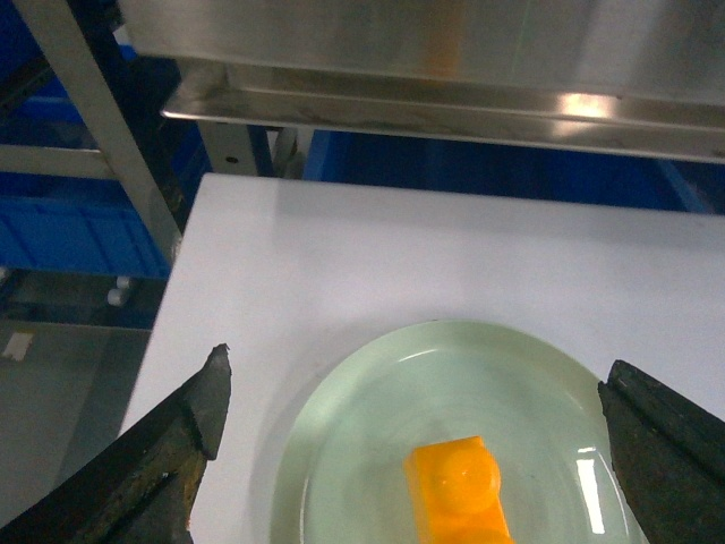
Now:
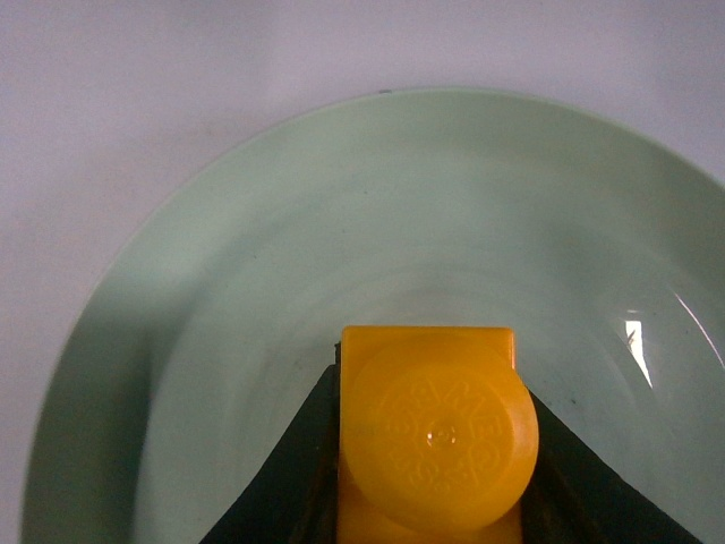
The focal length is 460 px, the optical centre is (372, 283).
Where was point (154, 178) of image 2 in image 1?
[300, 362]
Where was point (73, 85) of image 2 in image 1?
[253, 310]
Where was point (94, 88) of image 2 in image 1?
[265, 312]
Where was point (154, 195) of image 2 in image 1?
[300, 371]
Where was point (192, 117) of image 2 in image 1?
[318, 329]
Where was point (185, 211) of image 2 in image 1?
[332, 383]
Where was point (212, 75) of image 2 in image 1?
[328, 306]
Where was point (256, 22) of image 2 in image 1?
[350, 279]
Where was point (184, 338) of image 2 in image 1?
[324, 451]
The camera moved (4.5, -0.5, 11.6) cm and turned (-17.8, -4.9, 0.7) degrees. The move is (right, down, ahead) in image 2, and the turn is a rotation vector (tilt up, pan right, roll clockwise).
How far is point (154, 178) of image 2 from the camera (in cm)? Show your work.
Same point in image 1: (300, 362)
Lens distortion: small
Corrected for the turn = (300, 362) rotated by (17.8, 4.9, -0.7) degrees = (341, 218)
Shift in x = 341 - 154 = 187 px
Pixels from centre = 341 - 372 = -31 px
Depth = (focal length · move right - pixels from centre · move ahead) / shift = (460 · 4.5 - (-31) · 11.6) / 187 = (2070 - (-359.6)) / 187 = 2429.6 / 187 = 13.0 cm
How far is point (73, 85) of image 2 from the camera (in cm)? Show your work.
Same point in image 1: (253, 310)
Lens distortion: small
Corrected for the turn = (253, 310) rotated by (17.8, 4.9, -0.7) degrees = (291, 167)
Shift in x = 291 - 73 = 218 px
Pixels from centre = 291 - 372 = -81 px
Depth = (focal length · move right - pixels from centre · move ahead) / shift = (460 · 4.5 - (-81) · 11.6) / 218 = (2070 - (-939.6)) / 218 = 3009.6 / 218 = 13.8 cm
